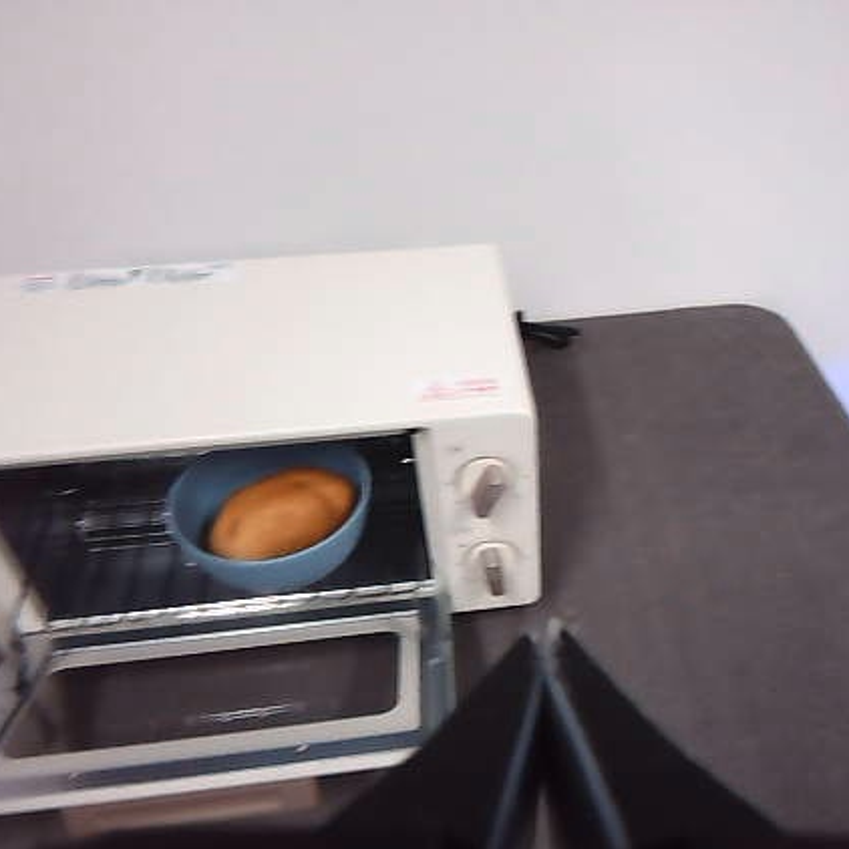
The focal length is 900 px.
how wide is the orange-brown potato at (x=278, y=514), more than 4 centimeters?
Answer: Yes.
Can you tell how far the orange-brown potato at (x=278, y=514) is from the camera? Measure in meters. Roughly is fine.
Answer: 0.57 meters.
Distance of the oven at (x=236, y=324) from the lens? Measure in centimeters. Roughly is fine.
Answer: 59 centimeters.
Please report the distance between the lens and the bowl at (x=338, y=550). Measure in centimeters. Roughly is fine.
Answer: 59 centimeters.
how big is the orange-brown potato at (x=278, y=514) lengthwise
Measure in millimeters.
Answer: 100 millimeters.
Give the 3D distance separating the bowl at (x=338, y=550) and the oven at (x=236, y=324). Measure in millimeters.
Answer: 161 millimeters.
